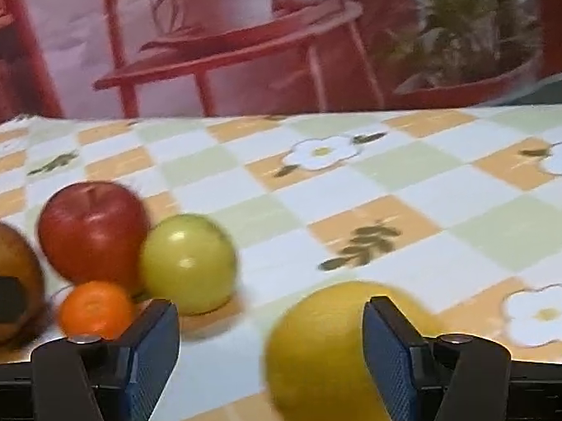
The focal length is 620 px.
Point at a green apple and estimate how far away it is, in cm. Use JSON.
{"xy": [189, 258], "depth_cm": 27.1}
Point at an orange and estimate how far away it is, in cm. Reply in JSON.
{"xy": [102, 310], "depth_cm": 26.6}
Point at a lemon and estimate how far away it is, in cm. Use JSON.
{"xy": [318, 381], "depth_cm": 17.2}
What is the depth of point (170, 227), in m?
0.28
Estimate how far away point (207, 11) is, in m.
0.96
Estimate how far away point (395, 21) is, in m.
1.06
